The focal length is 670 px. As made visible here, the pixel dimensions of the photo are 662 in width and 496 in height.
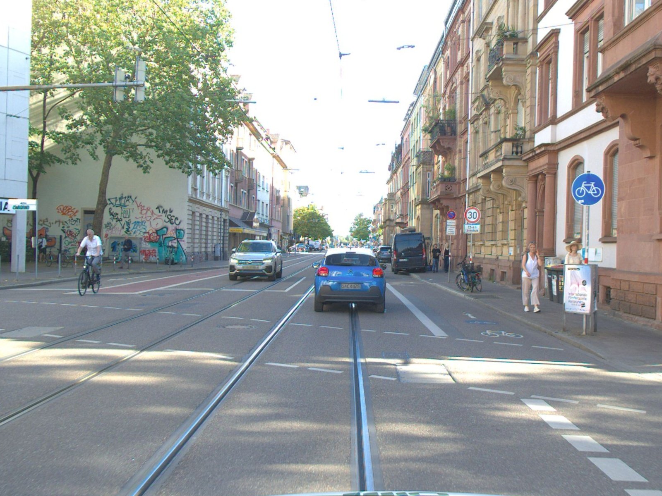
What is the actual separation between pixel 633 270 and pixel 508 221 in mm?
14172

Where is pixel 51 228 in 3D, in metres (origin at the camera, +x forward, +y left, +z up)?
(46.02, 18.88, 1.24)

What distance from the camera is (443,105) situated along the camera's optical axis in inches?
1972

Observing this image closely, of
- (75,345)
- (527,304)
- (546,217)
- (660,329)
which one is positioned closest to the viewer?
(75,345)

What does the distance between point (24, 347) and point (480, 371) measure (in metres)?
6.37

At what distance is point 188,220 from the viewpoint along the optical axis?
46.0 metres

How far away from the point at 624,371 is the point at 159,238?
132 ft

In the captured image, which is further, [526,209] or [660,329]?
[526,209]

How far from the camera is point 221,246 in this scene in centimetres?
5824

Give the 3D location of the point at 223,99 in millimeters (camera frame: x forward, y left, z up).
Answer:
(37555, 6002, 7907)

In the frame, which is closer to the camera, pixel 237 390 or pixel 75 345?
pixel 237 390

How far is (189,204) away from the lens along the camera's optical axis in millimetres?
45897

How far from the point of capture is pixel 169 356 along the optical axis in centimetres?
901

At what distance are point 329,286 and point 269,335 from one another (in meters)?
3.95

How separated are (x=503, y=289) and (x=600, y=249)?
258 inches

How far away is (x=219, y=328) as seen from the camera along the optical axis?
12126 mm

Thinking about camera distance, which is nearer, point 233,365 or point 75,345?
point 233,365

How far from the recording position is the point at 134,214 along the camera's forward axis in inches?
1808

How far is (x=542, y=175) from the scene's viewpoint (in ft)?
75.5

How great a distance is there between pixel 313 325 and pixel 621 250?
7.72 metres

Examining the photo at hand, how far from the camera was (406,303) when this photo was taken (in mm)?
18880

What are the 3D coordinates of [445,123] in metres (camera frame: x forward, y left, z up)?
(42.35, -7.34, 7.57)

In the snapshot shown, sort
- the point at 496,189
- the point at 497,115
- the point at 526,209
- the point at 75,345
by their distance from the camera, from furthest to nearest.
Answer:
the point at 497,115
the point at 496,189
the point at 526,209
the point at 75,345
